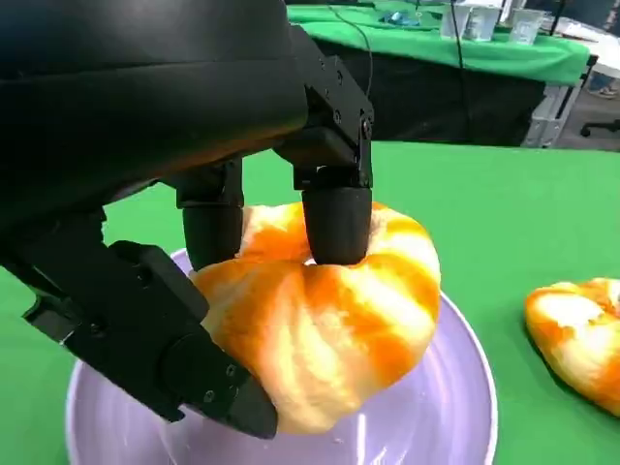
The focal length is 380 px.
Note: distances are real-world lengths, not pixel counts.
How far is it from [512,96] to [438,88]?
0.16m

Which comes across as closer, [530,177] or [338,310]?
[338,310]

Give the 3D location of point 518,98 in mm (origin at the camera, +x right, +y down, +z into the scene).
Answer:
(421, -282, 782)

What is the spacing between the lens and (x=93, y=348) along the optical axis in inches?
2.87

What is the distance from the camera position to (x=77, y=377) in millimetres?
164

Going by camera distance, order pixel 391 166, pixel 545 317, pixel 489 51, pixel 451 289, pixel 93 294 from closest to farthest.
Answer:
1. pixel 93 294
2. pixel 545 317
3. pixel 451 289
4. pixel 391 166
5. pixel 489 51

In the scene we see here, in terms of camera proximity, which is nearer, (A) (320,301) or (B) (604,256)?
(A) (320,301)

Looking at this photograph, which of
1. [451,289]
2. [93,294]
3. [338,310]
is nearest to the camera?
[93,294]

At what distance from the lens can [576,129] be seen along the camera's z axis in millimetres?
2785

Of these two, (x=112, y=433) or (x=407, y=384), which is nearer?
(x=112, y=433)

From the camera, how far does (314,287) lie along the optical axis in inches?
4.55

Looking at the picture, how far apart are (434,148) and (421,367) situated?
1.132 feet

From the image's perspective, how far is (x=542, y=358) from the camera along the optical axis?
0.22 m

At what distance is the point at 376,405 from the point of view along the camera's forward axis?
0.619 feet

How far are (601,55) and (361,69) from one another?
0.56m

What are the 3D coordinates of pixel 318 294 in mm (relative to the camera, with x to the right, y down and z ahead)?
(1, 18, 114)

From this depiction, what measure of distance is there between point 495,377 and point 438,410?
4.7cm

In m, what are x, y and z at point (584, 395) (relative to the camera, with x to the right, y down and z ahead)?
(0.142, 0.086, 0.199)

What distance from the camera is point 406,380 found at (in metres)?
0.20

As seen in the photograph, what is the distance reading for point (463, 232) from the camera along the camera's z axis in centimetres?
33.0

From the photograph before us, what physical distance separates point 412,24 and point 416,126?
0.744ft

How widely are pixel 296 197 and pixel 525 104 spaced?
669 mm

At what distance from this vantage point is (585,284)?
0.26 metres
